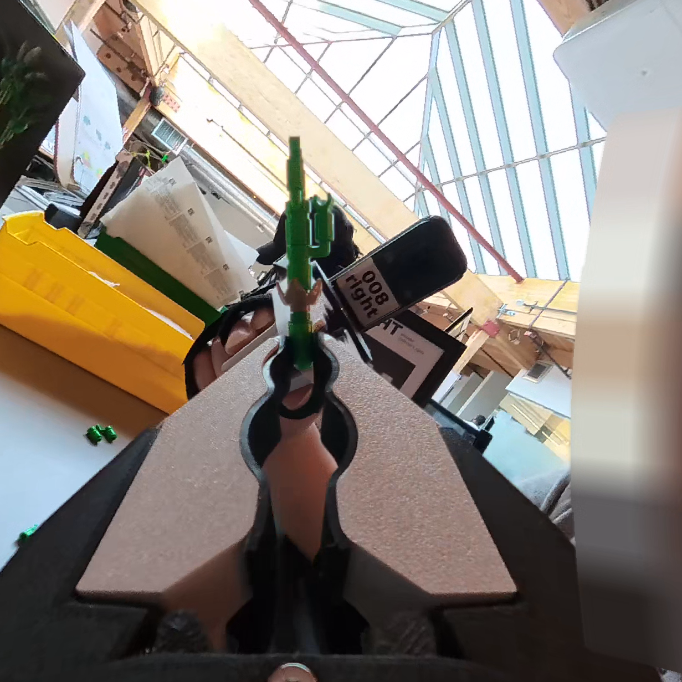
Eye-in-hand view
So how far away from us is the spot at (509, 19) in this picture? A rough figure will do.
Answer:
499 centimeters
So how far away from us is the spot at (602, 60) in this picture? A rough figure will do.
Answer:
216 centimeters
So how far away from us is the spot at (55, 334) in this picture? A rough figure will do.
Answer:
48 centimeters
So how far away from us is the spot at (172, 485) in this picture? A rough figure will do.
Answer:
8 centimeters
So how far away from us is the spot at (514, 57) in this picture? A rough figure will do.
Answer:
529 centimeters
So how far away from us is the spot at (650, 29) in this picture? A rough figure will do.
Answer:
192 centimeters
